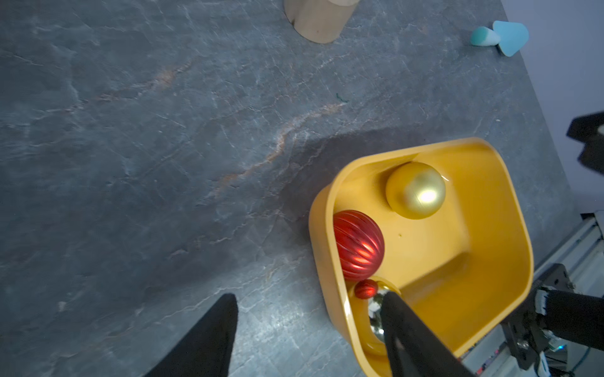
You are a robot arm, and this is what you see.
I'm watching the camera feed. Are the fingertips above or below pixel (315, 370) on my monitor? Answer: In the shot, the fingertips are above pixel (315, 370).
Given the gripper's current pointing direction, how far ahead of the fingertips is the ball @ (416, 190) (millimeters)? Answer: 124 millimeters along the approach axis.
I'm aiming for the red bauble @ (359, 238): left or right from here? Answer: For the red bauble @ (359, 238), it's right.
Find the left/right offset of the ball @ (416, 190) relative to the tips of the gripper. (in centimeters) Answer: Probably 11.1 centimeters to the right.
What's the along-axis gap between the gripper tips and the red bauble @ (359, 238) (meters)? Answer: The red bauble @ (359, 238): 0.069 meters.
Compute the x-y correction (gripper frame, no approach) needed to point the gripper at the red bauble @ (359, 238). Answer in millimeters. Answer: You'd move 43 millimeters to the right and 23 millimeters down.
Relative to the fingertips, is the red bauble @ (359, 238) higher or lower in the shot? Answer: The red bauble @ (359, 238) is higher in the shot.
